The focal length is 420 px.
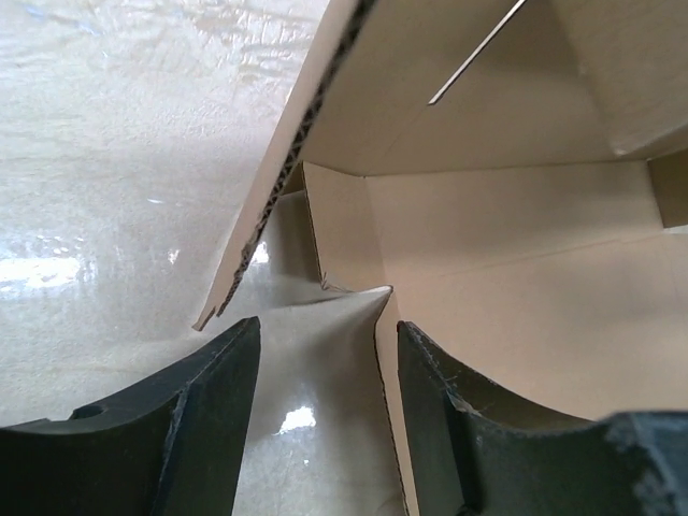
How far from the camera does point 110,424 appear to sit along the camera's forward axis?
6.3 cm

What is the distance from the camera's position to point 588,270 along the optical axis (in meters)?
0.280

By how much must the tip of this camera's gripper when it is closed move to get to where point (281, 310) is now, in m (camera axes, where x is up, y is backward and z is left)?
(0.003, -0.040, 0.023)

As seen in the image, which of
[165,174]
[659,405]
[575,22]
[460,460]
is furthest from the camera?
[659,405]

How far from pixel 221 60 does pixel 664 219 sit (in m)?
0.337

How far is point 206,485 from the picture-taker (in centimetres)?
9.2

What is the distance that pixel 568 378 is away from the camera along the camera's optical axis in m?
0.258

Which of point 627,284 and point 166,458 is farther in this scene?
point 627,284

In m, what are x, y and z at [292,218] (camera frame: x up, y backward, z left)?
(0.020, -0.197, 0.027)

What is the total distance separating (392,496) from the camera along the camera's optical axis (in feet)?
0.656

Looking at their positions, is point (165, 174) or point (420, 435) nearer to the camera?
point (420, 435)

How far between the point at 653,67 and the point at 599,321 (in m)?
0.230

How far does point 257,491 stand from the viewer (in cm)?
17.4

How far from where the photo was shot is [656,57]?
8.7 centimetres

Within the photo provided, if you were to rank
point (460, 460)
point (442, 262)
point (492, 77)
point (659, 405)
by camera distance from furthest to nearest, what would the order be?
point (659, 405)
point (442, 262)
point (492, 77)
point (460, 460)

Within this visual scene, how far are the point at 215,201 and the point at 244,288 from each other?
0.040 meters

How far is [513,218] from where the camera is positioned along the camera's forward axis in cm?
25.6

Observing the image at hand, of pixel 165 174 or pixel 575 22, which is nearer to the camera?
pixel 575 22

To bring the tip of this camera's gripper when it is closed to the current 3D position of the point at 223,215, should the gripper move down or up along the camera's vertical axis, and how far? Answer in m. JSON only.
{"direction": "up", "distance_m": 0.044}

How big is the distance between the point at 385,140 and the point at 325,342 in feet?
0.311

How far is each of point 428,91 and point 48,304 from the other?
15.8 centimetres

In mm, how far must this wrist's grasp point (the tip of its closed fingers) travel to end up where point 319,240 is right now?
43

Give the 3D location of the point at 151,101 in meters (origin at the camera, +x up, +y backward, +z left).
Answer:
(0.068, -0.176, 0.085)

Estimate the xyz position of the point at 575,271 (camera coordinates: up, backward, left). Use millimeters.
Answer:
(-7, -274, -148)

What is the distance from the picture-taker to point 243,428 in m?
0.123

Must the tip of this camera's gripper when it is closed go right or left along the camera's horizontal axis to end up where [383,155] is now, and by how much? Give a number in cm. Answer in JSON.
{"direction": "right", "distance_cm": 2.3}

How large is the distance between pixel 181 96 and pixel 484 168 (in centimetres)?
16.8
